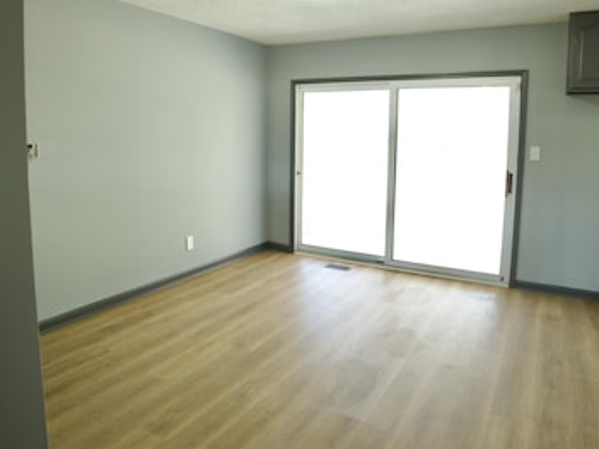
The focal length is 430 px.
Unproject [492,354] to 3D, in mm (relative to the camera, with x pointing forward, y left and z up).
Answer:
(2983, -1301, -851)

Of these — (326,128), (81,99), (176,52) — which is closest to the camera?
(81,99)

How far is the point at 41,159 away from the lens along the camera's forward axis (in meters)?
3.02

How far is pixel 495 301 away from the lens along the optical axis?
3884 millimetres

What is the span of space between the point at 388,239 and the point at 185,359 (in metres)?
2.59

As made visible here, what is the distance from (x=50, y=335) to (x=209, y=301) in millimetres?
1174

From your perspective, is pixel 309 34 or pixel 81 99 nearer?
pixel 81 99

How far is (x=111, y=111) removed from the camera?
3389 millimetres

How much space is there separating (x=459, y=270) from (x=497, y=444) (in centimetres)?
242

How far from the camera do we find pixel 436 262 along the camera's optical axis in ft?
15.0

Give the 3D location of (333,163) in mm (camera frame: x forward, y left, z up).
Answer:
(4981, -408, 740)

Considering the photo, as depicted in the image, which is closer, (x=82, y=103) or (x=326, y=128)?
(x=82, y=103)

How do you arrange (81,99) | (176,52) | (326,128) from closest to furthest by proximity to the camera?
(81,99), (176,52), (326,128)

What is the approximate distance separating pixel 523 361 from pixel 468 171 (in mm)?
1958

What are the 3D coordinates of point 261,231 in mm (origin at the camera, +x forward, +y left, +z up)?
(5411, 455, -54)

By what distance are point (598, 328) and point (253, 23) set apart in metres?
3.87

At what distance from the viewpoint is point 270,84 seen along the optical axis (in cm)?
504

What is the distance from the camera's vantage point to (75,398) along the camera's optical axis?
2.51m

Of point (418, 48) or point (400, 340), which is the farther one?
point (418, 48)

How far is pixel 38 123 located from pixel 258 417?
239 centimetres

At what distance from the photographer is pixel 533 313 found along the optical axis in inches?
143

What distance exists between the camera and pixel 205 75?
13.7 feet

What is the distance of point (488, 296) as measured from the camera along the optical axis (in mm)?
3999
